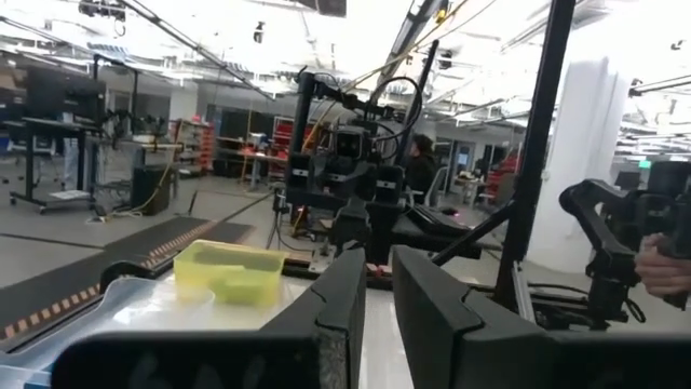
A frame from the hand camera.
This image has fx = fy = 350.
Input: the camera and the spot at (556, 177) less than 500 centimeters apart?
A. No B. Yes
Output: B.
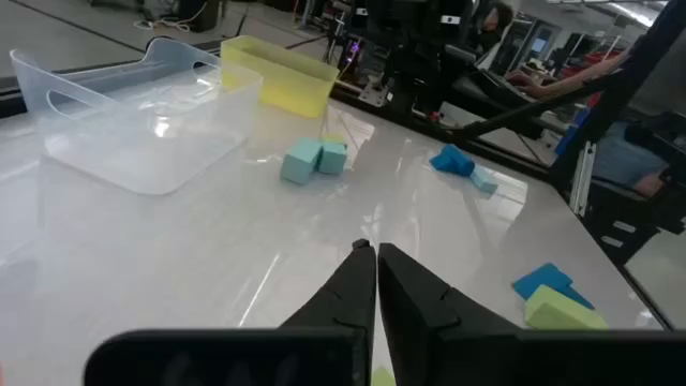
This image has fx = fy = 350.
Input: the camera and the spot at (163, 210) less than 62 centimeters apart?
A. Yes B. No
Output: A.
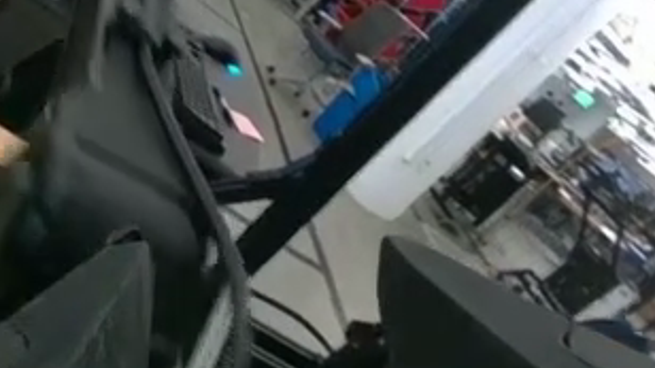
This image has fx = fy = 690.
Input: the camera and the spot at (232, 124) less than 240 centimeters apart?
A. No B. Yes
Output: B.
